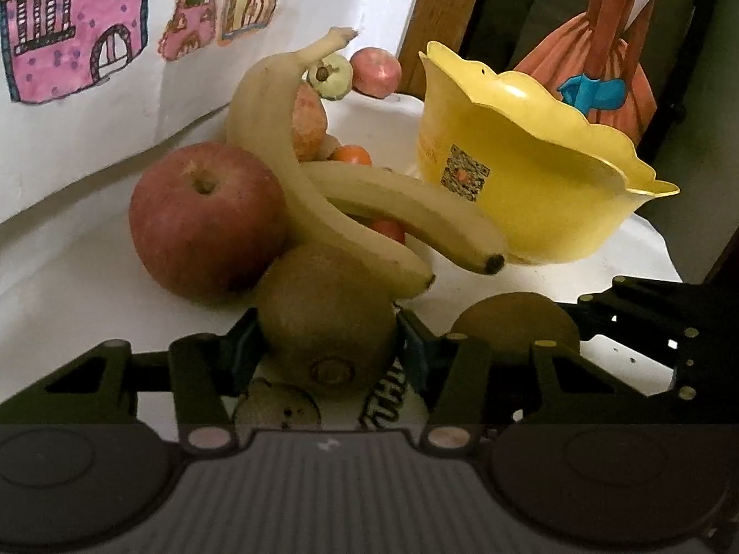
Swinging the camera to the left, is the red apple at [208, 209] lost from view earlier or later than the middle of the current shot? later
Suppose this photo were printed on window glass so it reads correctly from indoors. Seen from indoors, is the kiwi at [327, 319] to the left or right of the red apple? right
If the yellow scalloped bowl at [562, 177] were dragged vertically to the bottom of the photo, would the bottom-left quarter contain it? no
